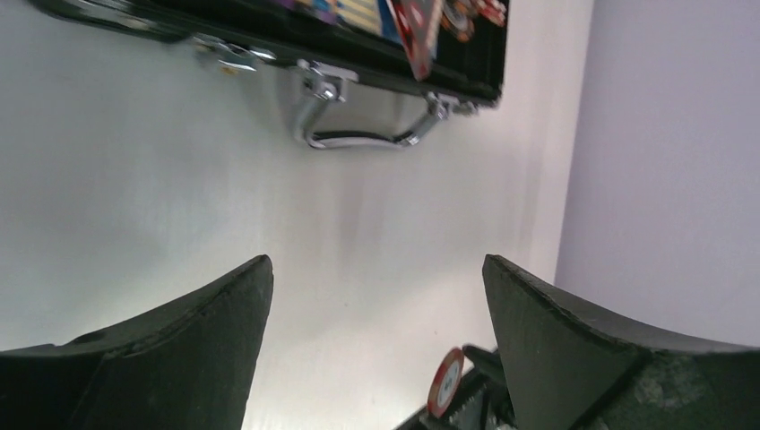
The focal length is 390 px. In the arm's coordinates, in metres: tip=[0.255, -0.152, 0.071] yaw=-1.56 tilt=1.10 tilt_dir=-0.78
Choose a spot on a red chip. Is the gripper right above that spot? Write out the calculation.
Red chip: pixel (447, 378)
Going straight down, the gripper lands at: (268, 237)
Error right in the image ≈ 0.060 m
Error up in the image ≈ -0.084 m
Image right, in the arm's axes = (cos(yaw), sin(yaw)) = (cos(-1.56), sin(-1.56)) = (0.011, -1.000)
Image up, in the arm's axes = (-sin(yaw), cos(yaw)) = (1.000, 0.011)
Move = error right × image right + error up × image up = 0.060 × (0.011, -1.000) + (-0.084) × (1.000, 0.011) = (-0.083, -0.061) m
Target = tip + move = (0.255, -0.152) + (-0.083, -0.061) = (0.172, -0.213) m
Distance to move = √((-0.083)² + (-0.061)²) = 0.103 m
Lined up (within 0.02 m)? 0.103 ≥ 0.02, so no
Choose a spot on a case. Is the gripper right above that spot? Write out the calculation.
Case: pixel (246, 33)
Going straight down, the gripper lands at: (268, 237)
Error right in the image ≈ -0.033 m
Error up in the image ≈ 0.079 m
Image right, in the arm's axes = (cos(yaw), sin(yaw)) = (cos(-1.56), sin(-1.56)) = (0.011, -1.000)
Image up, in the arm's axes = (-sin(yaw), cos(yaw)) = (1.000, 0.011)
Move = error right × image right + error up × image up = -0.033 × (0.011, -1.000) + 0.079 × (1.000, 0.011) = (0.079, 0.034) m
Target = tip + move = (0.255, -0.152) + (0.079, 0.034) = (0.334, -0.118) m
Distance to move = √(0.079² + 0.034²) = 0.086 m
Lined up (within 0.02 m)? 0.086 ≥ 0.02, so no
